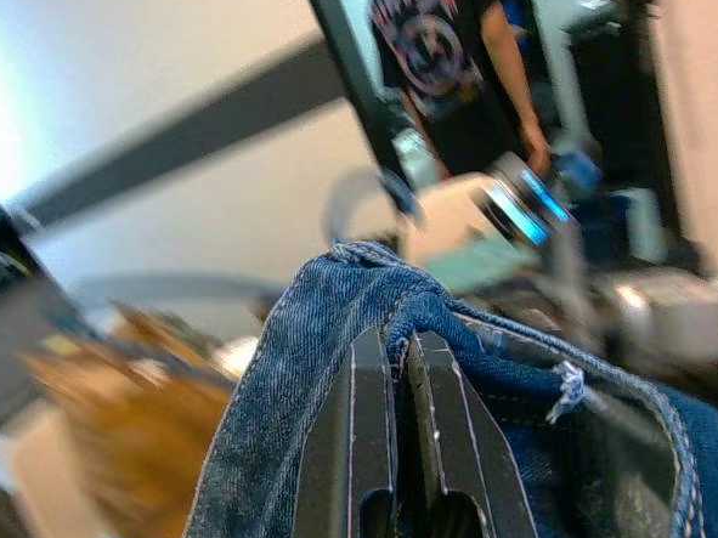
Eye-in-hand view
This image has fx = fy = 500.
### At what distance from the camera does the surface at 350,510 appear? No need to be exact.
6 centimeters.

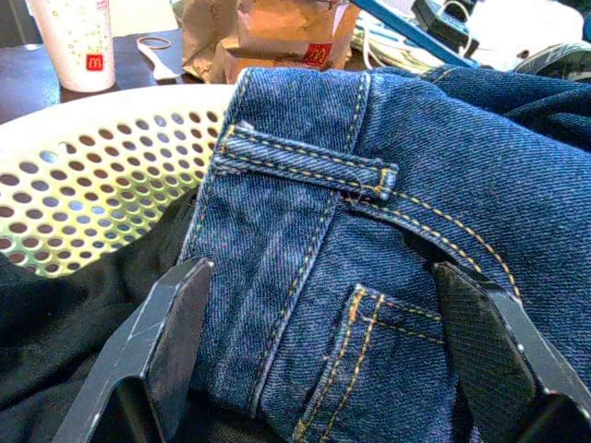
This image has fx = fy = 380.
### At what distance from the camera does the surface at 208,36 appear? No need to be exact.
44 centimeters.

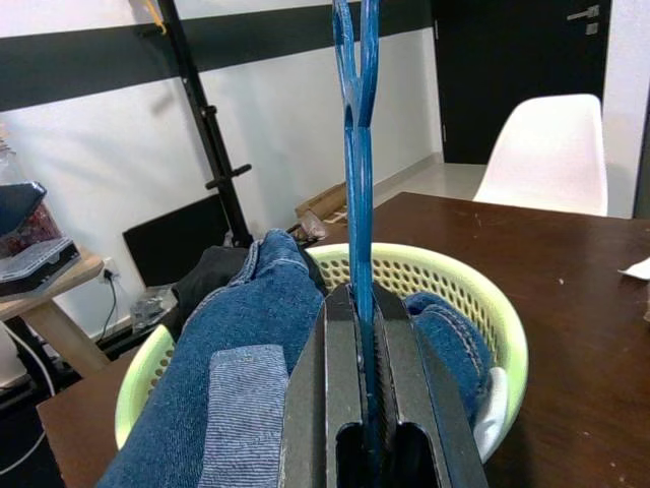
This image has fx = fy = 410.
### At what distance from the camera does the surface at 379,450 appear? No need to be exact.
7 centimeters.

